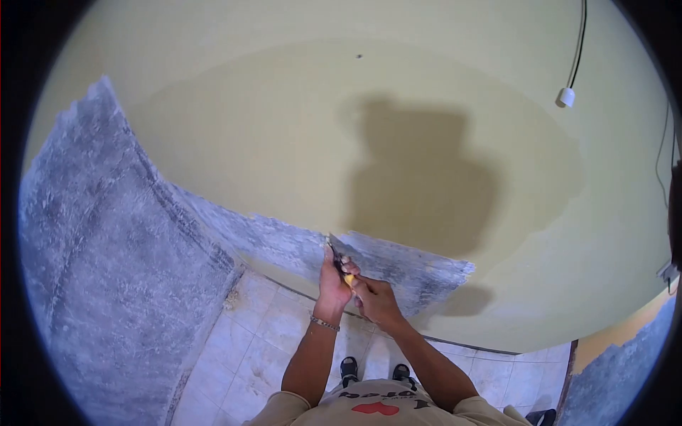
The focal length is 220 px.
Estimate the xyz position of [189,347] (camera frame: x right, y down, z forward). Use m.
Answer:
(-1.332, 1.076, 1.138)

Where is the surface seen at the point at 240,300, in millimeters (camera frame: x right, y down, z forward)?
(-984, 746, 1615)

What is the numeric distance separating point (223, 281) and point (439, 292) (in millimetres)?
1644

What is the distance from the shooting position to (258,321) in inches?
58.90

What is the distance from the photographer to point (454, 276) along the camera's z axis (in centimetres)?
45.5

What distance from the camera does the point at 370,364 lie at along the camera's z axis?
4.149 feet

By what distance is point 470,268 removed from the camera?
0.407 meters

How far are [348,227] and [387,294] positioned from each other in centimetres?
16.2

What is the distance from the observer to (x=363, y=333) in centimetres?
137.7

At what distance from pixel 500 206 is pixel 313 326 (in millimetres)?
395

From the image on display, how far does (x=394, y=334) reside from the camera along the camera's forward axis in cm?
35.7

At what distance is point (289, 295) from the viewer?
1.566m

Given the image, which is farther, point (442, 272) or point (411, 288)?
point (411, 288)

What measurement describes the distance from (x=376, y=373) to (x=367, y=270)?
43.62 inches

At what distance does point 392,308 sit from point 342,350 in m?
1.257

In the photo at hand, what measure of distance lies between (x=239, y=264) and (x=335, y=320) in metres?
1.523

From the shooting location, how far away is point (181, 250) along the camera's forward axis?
3.411 ft

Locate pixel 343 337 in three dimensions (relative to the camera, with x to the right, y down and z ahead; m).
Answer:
(-0.071, 0.865, 1.363)

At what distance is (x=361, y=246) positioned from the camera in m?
0.505
